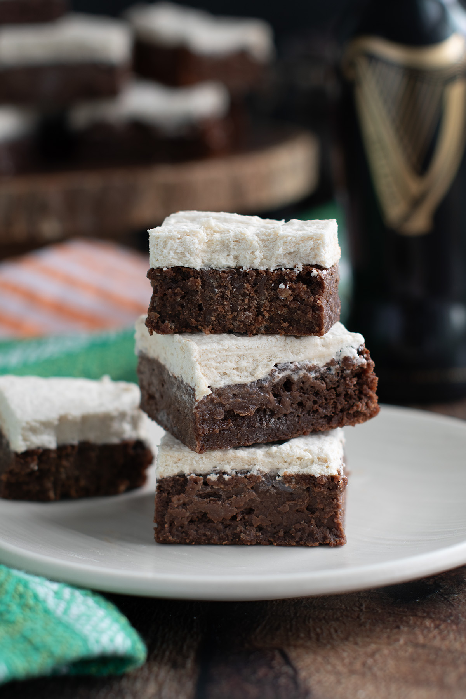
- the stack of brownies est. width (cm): 6.5
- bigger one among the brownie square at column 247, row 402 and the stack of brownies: stack of brownies
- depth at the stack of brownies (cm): 37.4
